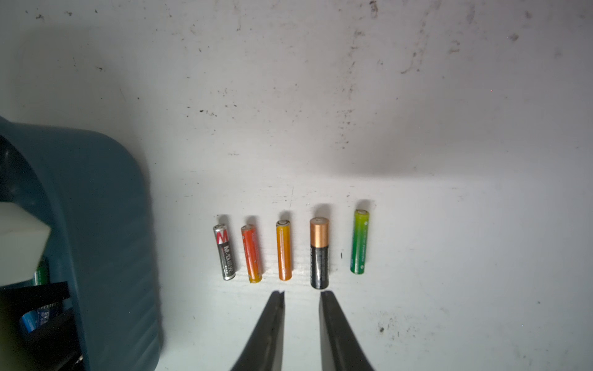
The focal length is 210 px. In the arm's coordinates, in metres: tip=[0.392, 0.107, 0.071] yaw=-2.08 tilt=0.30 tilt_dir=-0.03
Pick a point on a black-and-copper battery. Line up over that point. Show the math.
Black-and-copper battery: at (320, 223)
Spot straight below the gripper: (308, 245)
Error right in the picture ≈ 0.008 m
Error up in the picture ≈ 0.017 m
Picture right, in the arm's axes = (cos(yaw), sin(yaw)) = (cos(-2.08), sin(-2.08)) = (-0.487, -0.873)
Picture up, in the arm's axes = (-sin(yaw), cos(yaw)) = (0.873, -0.487)
Move = error right · picture right + error up · picture up = 0.008 · (-0.487, -0.873) + 0.017 · (0.873, -0.487) = (0.011, -0.015) m
Goal = tip + move = (0.392, 0.107) + (0.011, -0.015) = (0.403, 0.092) m
Length of the move = √(0.011² + (-0.015)²) = 0.019 m
Already lined up (within 0.02 m)? 0.019 < 0.02, so yes
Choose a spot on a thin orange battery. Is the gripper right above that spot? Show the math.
Thin orange battery: at (248, 229)
Spot straight below the gripper: (308, 245)
Error right in the picture ≈ -0.046 m
Error up in the picture ≈ 0.008 m
Picture right, in the arm's axes = (cos(yaw), sin(yaw)) = (cos(-2.08), sin(-2.08)) = (-0.487, -0.873)
Picture up, in the arm's axes = (-sin(yaw), cos(yaw)) = (0.873, -0.487)
Move = error right · picture right + error up · picture up = -0.046 · (-0.487, -0.873) + 0.008 · (0.873, -0.487) = (0.029, 0.036) m
Goal = tip + move = (0.392, 0.107) + (0.029, 0.036) = (0.421, 0.143) m
Length of the move = √(0.029² + 0.036²) = 0.046 m
Lined up (within 0.02 m)? 0.046 ≥ 0.02, so no
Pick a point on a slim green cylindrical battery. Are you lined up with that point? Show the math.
Slim green cylindrical battery: at (361, 214)
Spot straight below the gripper: (308, 245)
Error right in the picture ≈ 0.035 m
Error up in the picture ≈ 0.023 m
Picture right, in the arm's axes = (cos(yaw), sin(yaw)) = (cos(-2.08), sin(-2.08)) = (-0.487, -0.873)
Picture up, in the arm's axes = (-sin(yaw), cos(yaw)) = (0.873, -0.487)
Move = error right · picture right + error up · picture up = 0.035 · (-0.487, -0.873) + 0.023 · (0.873, -0.487) = (0.003, -0.042) m
Goal = tip + move = (0.392, 0.107) + (0.003, -0.042) = (0.395, 0.065) m
Length of the move = √(0.003² + (-0.042)²) = 0.042 m
Lined up (within 0.02 m)? 0.042 ≥ 0.02, so no
